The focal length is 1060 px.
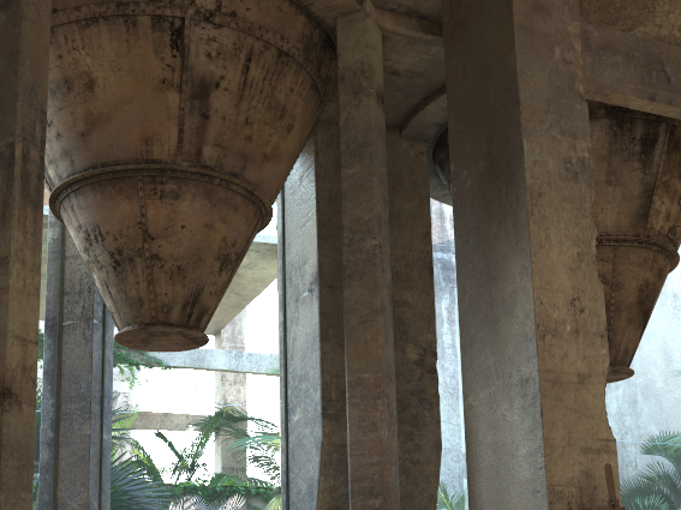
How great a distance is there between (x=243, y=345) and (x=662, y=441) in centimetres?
2187

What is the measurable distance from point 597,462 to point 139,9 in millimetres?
5091

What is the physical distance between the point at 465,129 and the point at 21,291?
3.71 m

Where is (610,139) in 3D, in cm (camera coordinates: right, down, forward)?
(271, -114, 1069)

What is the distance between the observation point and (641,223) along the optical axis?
427 inches

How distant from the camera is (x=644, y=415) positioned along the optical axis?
57.5 m

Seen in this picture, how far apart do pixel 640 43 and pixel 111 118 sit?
484 cm

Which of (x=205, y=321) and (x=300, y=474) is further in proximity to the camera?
(x=300, y=474)

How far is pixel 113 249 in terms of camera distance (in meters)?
9.17

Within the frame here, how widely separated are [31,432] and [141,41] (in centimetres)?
338

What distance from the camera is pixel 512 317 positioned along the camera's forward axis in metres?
7.72

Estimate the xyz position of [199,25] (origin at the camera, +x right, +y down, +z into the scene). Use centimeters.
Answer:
(-114, -184, 899)

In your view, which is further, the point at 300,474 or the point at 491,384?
the point at 300,474

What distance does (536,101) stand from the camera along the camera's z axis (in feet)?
26.5

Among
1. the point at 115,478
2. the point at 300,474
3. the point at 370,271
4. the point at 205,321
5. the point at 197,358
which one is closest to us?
the point at 370,271

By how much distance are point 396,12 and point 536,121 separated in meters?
2.32

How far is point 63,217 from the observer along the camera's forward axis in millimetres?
9693

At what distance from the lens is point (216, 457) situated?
170ft

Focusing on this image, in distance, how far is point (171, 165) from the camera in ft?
29.5

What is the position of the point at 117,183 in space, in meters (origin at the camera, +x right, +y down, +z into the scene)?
(-1.86, -0.58, 9.07)

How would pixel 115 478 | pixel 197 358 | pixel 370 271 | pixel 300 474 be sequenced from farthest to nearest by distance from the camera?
pixel 197 358
pixel 115 478
pixel 300 474
pixel 370 271

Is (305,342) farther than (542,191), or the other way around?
(305,342)

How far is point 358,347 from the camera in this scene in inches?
337
